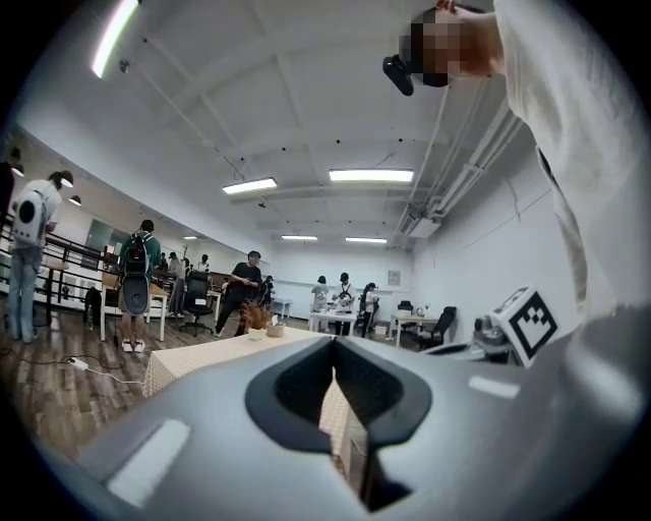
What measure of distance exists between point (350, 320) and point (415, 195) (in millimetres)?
2920

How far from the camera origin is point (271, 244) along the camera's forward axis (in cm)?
586.4

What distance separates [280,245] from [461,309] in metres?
5.948

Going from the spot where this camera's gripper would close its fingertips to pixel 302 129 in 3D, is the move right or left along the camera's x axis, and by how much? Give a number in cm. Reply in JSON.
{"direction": "left", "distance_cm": 43.6}

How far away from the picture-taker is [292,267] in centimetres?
574.9

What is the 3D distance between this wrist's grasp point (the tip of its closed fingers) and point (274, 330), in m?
1.139

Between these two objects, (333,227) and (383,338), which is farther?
(333,227)

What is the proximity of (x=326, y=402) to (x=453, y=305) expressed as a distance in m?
3.250

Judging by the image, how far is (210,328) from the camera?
8.534 ft

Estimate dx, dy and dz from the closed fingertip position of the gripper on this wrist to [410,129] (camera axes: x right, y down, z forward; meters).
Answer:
(1.228, -2.052, 1.639)

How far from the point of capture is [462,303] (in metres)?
2.207

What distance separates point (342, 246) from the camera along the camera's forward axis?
18.377 feet

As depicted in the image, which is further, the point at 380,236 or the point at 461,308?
the point at 380,236

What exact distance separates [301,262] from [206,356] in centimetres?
523.2

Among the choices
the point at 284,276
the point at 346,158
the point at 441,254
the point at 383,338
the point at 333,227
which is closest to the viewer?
the point at 346,158

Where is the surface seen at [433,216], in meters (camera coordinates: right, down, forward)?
(2.209, -0.944, 2.811)

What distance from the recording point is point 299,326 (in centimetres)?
443.9

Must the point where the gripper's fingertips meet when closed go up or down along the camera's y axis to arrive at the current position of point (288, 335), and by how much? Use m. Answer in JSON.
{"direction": "down", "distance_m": 0.559}

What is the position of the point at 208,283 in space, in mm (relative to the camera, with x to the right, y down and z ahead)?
(-2502, 467, 2681)

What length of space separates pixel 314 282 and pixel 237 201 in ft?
11.866

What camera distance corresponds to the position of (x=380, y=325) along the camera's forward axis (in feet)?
15.826

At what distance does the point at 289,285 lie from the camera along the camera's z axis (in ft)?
18.562

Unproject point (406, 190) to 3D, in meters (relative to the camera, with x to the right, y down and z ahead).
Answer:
(1.650, -1.500, 2.915)

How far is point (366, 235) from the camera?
4.989 m

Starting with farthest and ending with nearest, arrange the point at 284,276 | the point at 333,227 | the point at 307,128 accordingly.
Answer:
the point at 284,276
the point at 333,227
the point at 307,128

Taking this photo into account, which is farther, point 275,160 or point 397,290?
point 397,290

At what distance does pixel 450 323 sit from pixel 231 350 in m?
3.161
